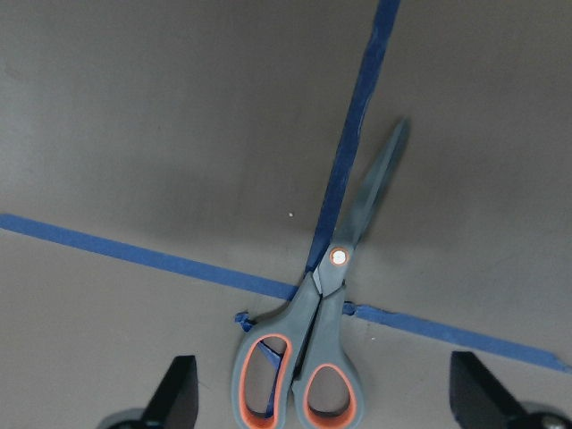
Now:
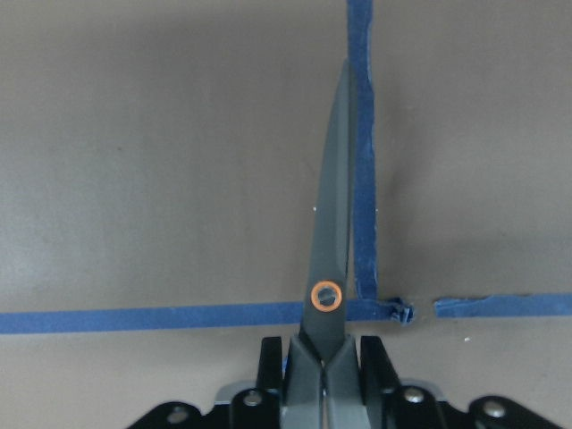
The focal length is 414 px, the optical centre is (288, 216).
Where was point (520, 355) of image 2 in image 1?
[409, 361]
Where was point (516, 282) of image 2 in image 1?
[421, 308]
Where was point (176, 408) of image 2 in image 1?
on the gripper
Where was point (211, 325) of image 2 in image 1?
[189, 275]
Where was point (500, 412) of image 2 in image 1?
on the gripper
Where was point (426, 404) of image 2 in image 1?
on the gripper
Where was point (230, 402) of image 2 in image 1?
on the gripper
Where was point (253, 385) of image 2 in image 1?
on the gripper
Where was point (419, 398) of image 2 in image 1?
on the gripper
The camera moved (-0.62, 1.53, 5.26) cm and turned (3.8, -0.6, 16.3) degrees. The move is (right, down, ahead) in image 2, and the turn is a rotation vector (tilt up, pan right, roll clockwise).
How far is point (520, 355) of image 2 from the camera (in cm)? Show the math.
Same point in image 1: (409, 361)
Lens distortion: small
With the camera's turn undone = (409, 361) rotated by (-3.8, 0.6, -16.3) degrees = (457, 351)
Parallax in x = 457 - 520 = -63 px
Pixels from centre = 457 - 288 = 169 px
Depth = (focal length * move right - pixels from centre * move ahead) / parallax = (414 * (-0.62) - 169 * 5.26) / (-63) = (-256.68 - 888.94) / (-63) = -1145.62 / (-63) = 18.2 cm
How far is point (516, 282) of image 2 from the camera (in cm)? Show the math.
Same point in image 1: (421, 308)
Lens distortion: small
With the camera's turn undone = (421, 308) rotated by (-3.8, 0.6, -16.3) degrees = (452, 295)
Parallax in x = 452 - 516 = -64 px
Pixels from centre = 452 - 288 = 164 px
Depth = (focal length * move right - pixels from centre * move ahead) / parallax = (414 * (-0.62) - 164 * 5.26) / (-64) = (-256.68 - 862.64) / (-64) = -1119.32 / (-64) = 17.5 cm
